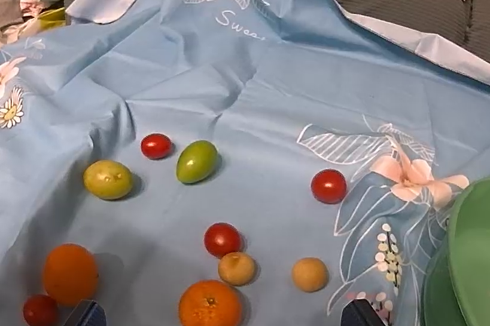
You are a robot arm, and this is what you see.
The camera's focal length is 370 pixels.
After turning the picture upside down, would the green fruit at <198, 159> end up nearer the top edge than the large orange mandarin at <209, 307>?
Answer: No.
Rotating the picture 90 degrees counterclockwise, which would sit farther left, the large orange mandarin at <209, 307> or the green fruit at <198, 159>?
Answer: The green fruit.
